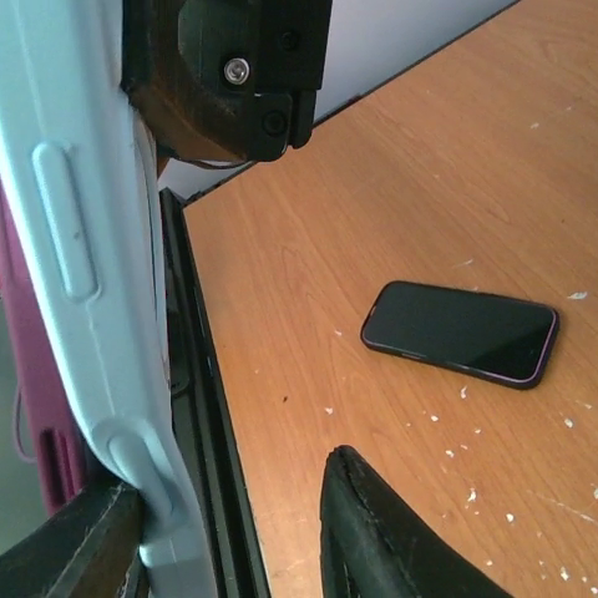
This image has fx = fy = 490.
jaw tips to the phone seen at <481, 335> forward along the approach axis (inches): 10.7
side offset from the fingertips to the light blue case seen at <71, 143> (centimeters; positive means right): -1.9
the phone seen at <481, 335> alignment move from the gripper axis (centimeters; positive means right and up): 19.6, -14.0
